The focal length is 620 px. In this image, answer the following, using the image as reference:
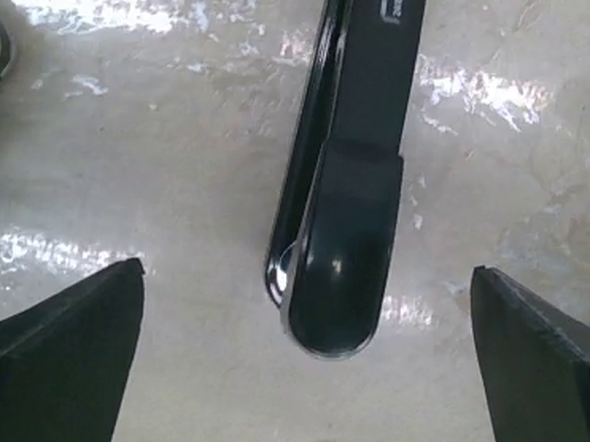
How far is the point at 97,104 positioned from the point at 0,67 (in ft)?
0.113

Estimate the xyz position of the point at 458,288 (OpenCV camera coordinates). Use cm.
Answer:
(6.7, 2.8, 25.3)

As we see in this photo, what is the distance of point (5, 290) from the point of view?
0.244m

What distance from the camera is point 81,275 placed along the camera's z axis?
0.244 m

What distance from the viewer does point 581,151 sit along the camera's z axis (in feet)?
0.799

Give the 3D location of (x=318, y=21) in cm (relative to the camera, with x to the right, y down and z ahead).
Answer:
(0.9, -7.5, 22.8)

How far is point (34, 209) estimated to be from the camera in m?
0.238

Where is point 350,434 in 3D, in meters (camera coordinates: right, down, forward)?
(0.024, 0.089, 0.264)

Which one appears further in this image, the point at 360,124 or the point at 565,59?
the point at 565,59

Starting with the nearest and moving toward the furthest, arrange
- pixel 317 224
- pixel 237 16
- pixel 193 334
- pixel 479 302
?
pixel 479 302 < pixel 317 224 < pixel 237 16 < pixel 193 334

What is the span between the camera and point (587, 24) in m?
0.233

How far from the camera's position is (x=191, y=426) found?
259 millimetres

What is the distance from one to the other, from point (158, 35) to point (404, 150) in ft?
0.336

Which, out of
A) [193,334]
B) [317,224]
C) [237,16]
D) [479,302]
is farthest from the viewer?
[193,334]

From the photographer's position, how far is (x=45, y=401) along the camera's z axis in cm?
10.0

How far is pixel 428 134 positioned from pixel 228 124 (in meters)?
0.078

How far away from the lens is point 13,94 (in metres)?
0.229

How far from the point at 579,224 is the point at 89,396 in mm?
206

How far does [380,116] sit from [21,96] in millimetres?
132

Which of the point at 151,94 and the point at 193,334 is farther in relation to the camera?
the point at 193,334

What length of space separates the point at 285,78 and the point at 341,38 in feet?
0.134

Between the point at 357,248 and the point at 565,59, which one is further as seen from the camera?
the point at 565,59

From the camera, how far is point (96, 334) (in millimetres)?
119
